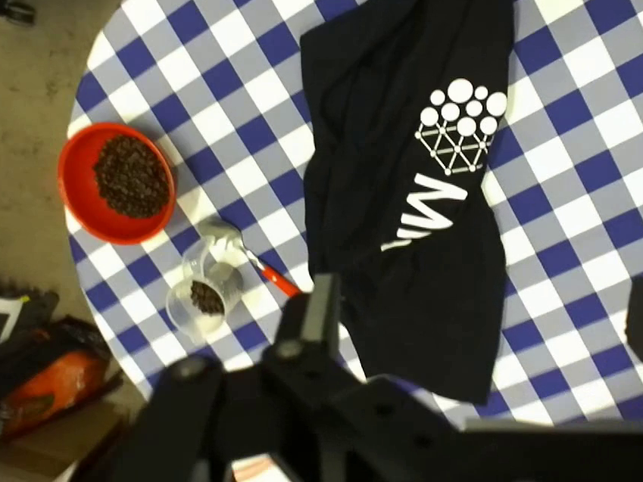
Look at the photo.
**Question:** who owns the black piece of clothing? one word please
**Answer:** unknown

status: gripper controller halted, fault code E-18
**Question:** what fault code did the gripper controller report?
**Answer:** fault code E-18

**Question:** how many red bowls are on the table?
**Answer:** there's one red bowl on the table.

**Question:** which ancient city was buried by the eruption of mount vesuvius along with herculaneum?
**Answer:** pompeii was buried along with herculaneum in 79 ad.

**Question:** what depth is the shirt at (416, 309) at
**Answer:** 741 mm

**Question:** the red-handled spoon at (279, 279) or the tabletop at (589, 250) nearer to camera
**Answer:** the tabletop

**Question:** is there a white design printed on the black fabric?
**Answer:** yes, there is

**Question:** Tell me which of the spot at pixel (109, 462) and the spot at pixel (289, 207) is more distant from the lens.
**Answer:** the spot at pixel (109, 462)

